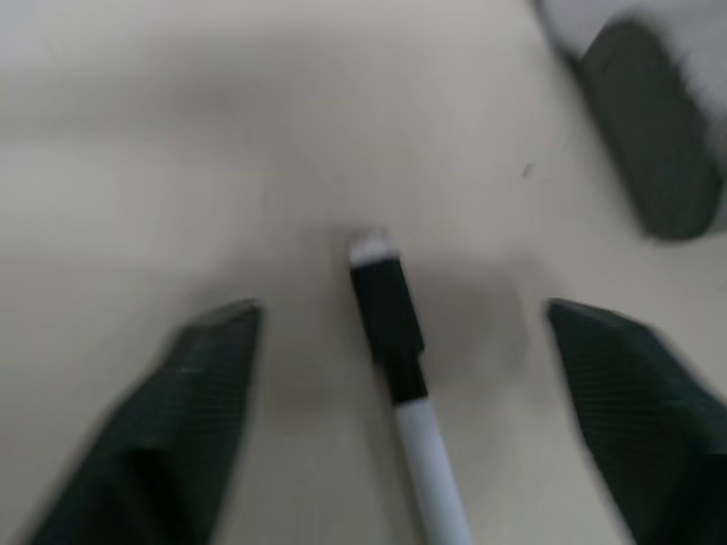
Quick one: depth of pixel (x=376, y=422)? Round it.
I'd estimate 11 cm.
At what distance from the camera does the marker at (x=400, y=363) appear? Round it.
That's 10 cm.
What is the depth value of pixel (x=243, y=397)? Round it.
Close to 9 cm.
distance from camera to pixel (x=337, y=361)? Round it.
I'd say 11 cm.
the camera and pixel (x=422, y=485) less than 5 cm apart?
No.
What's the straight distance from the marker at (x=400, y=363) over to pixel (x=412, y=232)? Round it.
Around 4 cm.
